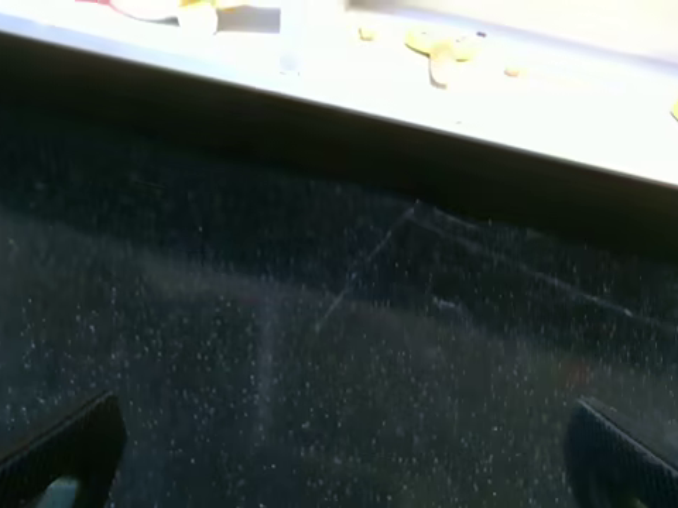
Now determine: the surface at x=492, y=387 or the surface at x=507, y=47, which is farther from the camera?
The surface at x=507, y=47.
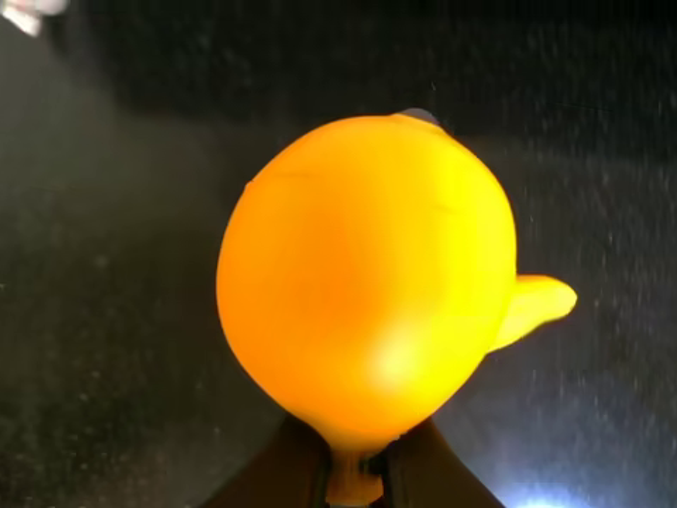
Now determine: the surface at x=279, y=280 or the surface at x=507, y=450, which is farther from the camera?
The surface at x=507, y=450.
